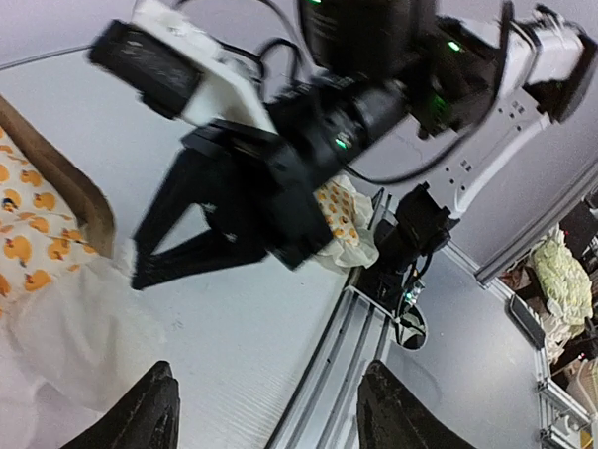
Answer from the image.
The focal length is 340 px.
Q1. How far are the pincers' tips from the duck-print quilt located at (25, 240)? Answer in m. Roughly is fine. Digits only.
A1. 0.15

